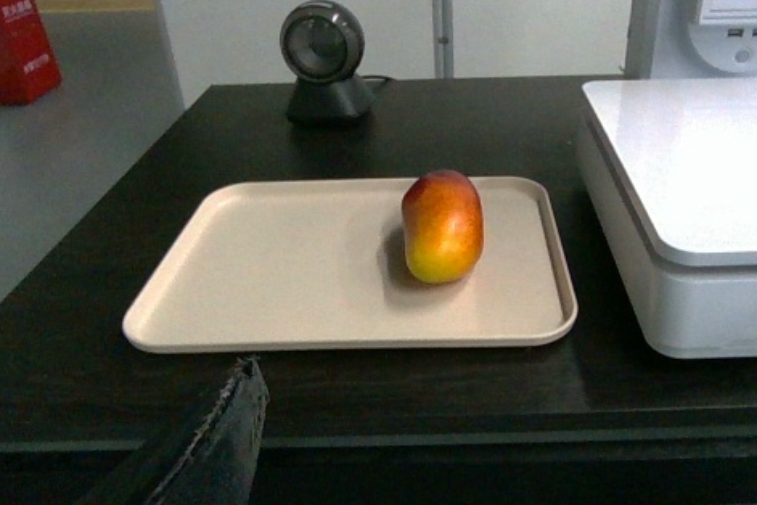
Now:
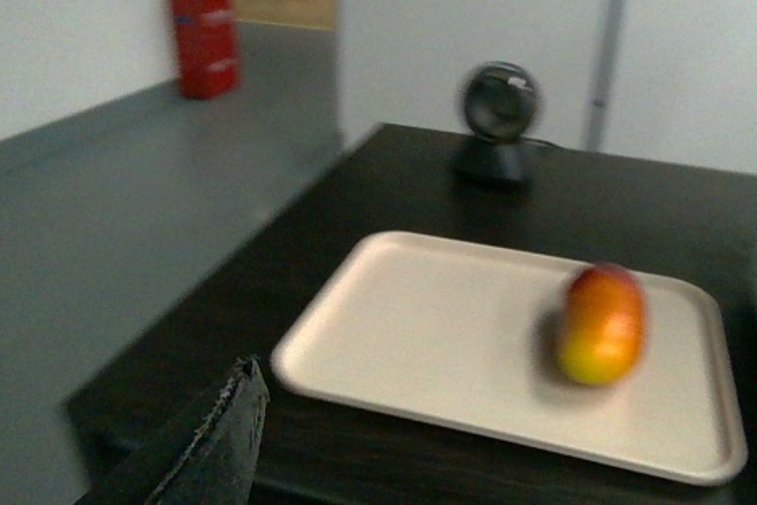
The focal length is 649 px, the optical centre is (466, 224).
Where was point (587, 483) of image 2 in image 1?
[445, 367]
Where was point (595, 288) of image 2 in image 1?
[428, 194]
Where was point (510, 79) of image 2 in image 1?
[328, 16]
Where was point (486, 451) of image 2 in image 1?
[348, 362]
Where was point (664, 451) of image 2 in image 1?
[512, 324]
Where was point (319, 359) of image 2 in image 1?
[169, 317]
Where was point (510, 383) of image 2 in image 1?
[365, 298]
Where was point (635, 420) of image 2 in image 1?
[484, 305]
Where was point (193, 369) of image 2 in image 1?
[36, 356]
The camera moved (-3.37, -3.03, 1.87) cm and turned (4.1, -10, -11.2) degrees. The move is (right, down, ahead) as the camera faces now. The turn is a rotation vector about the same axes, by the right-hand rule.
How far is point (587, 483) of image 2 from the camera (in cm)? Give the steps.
In image 1: (445, 367)
Lens distortion: small
Corrected for the turn = (445, 367) rotated by (-4.1, 10, 11.2) degrees = (526, 422)
Disparity in x = 526 - 587 = -61 px
Pixels from centre = 526 - 466 = 60 px
Depth = (focal length · move right - pixels from centre · move ahead) / disparity = (649 · (-3.37) - 60 · 1.87) / (-61) = (-2187.13 - 112.2) / (-61) = -2299.33 / (-61) = 37.7 cm
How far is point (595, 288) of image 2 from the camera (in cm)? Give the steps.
In image 1: (428, 194)
Lens distortion: small
Corrected for the turn = (428, 194) rotated by (-4.1, 10, 11.2) degrees = (543, 245)
Disparity in x = 543 - 595 = -52 px
Pixels from centre = 543 - 466 = 77 px
Depth = (focal length · move right - pixels from centre · move ahead) / disparity = (649 · (-3.37) - 77 · 1.87) / (-52) = (-2187.13 - 143.99) / (-52) = -2331.12 / (-52) = 44.8 cm
